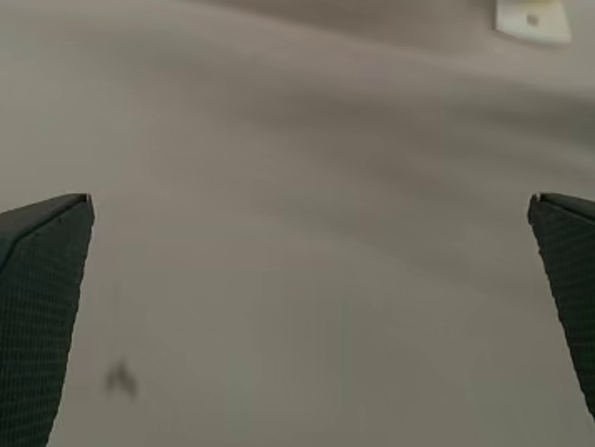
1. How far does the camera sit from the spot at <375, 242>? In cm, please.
17.8 centimetres
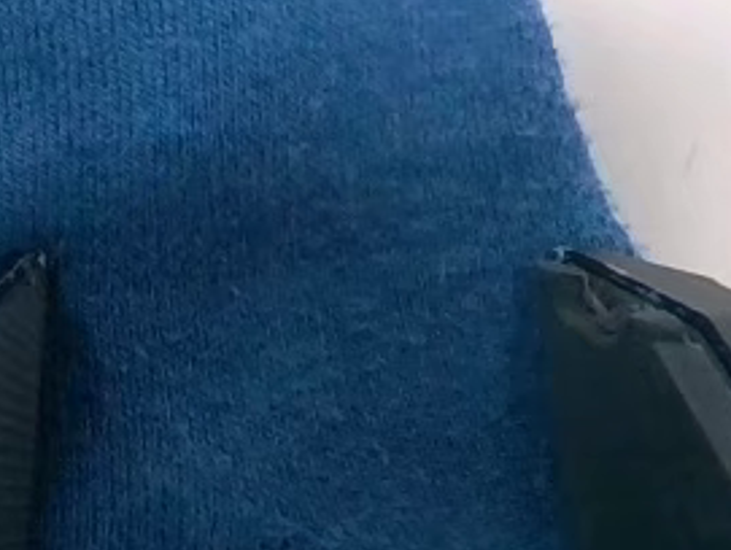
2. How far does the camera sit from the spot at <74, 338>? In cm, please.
9.4 centimetres
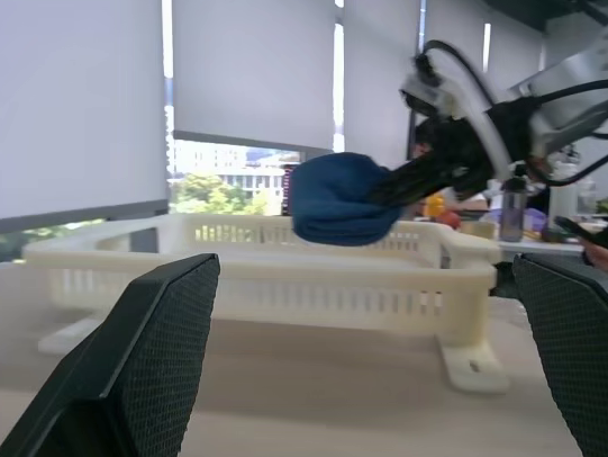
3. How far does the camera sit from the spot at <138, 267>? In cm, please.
30.0 centimetres
